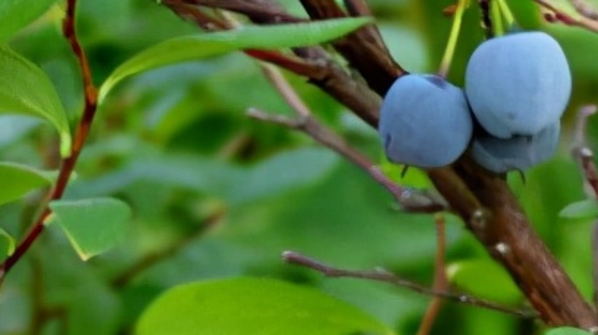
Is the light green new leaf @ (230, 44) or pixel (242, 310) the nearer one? The light green new leaf @ (230, 44)
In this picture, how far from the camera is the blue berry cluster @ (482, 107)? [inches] 8.8in
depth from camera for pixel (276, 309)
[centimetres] 25.7cm
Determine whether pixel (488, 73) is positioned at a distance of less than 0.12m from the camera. Nope
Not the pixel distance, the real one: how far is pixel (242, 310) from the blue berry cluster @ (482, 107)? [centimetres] 4.6cm
